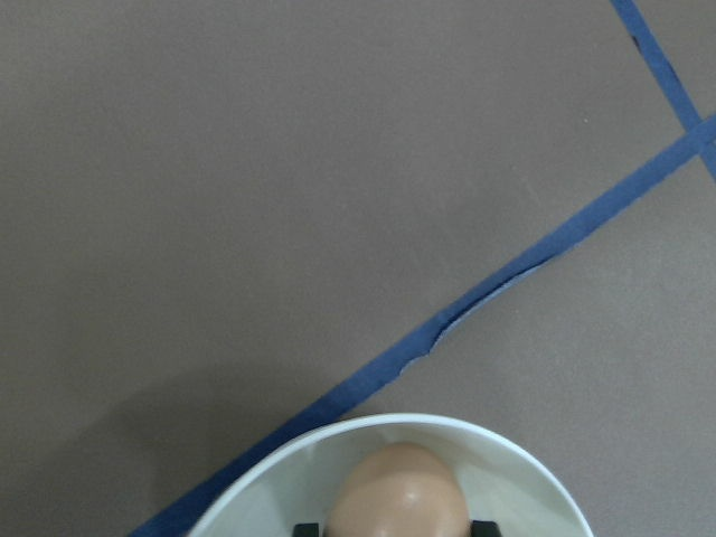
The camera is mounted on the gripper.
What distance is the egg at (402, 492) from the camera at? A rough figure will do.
About 6 in.

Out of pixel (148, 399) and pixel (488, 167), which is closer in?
Pixel (148, 399) is closer.

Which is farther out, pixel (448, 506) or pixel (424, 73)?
That would be pixel (424, 73).

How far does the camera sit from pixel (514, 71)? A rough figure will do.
It's about 8 in away.

